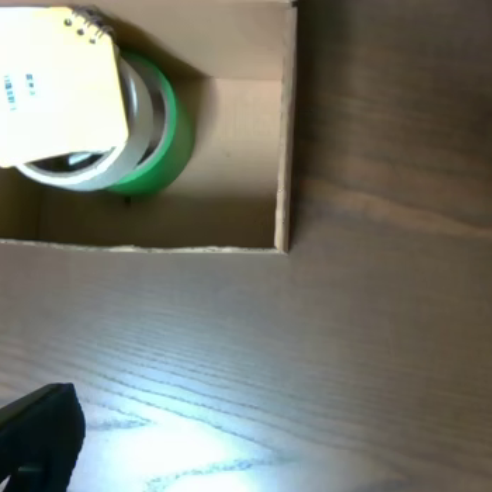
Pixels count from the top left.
Q1. After a 50 centimetres push forward along its pointing axis, is the end effector still shy of the green roll near (x=160, y=167)? Write 1 for yes and 0 for no.
A1. 0

Q2. Determine which is closer to the fingertips between the box near (x=219, y=42) and the tape roll near (x=92, y=177).
A2. Should be the tape roll.

Q3. Is the gripper's aim off the green roll near (x=160, y=167) by no more than 5 centimetres? Write 1 for yes and 0 for no.
A3. 0

